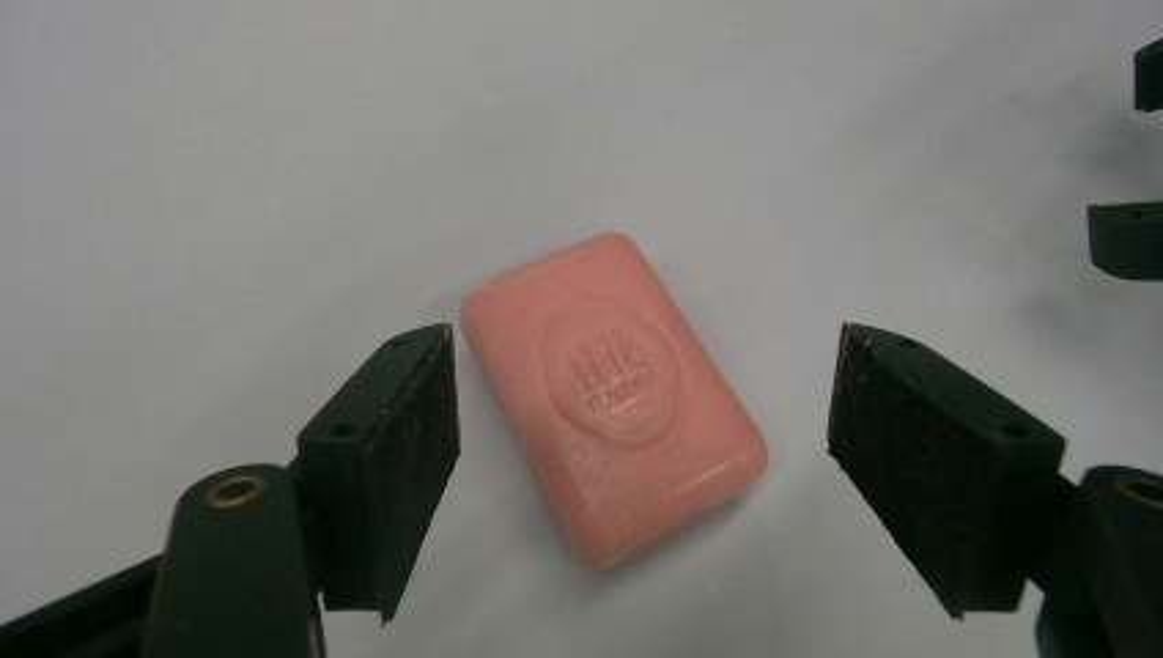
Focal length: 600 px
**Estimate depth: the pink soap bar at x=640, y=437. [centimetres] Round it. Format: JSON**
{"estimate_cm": 14}

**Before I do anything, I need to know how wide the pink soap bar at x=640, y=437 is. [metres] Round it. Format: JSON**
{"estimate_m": 0.05}

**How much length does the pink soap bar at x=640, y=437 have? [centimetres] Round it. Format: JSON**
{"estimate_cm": 8}

